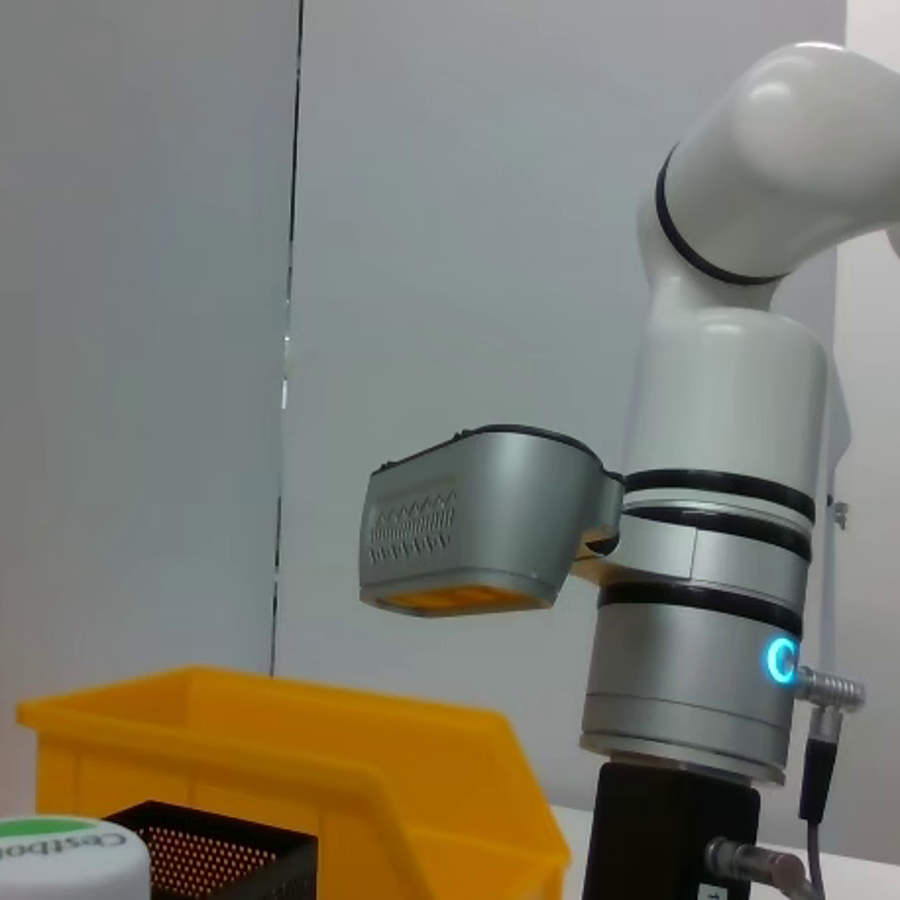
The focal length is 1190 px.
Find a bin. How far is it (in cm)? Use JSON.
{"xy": [307, 769], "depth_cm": 46.5}
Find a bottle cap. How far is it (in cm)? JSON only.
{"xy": [34, 873], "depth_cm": 16.2}
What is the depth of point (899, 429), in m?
1.93
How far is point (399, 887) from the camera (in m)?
0.45
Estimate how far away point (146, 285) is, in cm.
80.2
